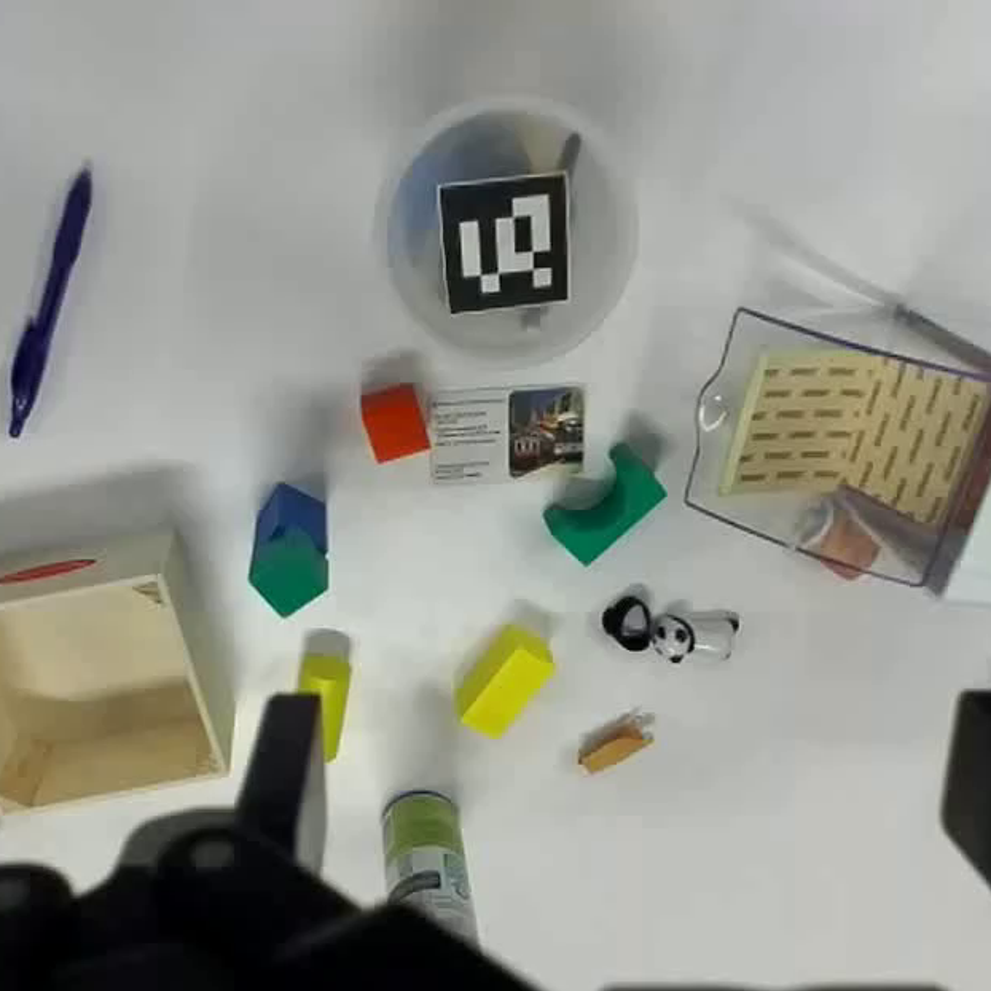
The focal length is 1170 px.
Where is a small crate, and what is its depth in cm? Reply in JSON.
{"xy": [69, 631], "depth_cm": 66.7}
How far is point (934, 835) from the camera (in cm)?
79.6
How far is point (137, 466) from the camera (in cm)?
63.2
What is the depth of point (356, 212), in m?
0.584
